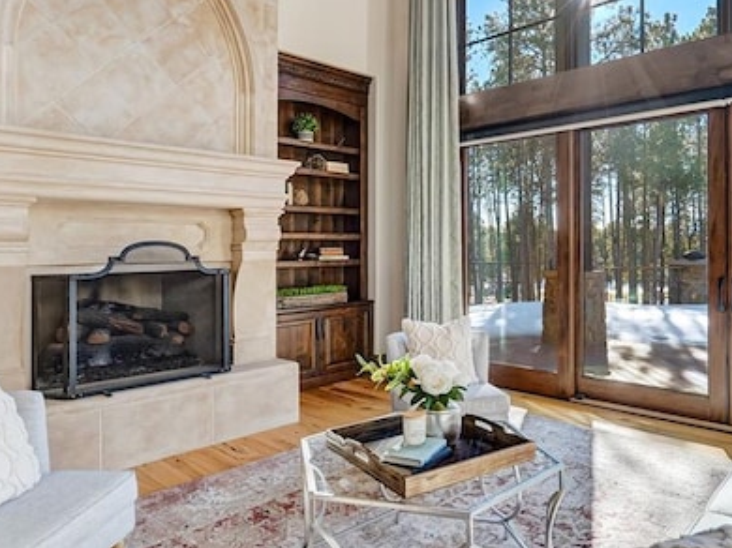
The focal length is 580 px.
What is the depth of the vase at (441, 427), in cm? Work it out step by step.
Edge pixels: (450, 405), (450, 445)
Actual size ≈ 15.3 cm
Apparent size = 445 - 405 = 40 px
Depth = focal length * actual size / apparent size = 580 * 15.3 / 40 = 221.8 cm
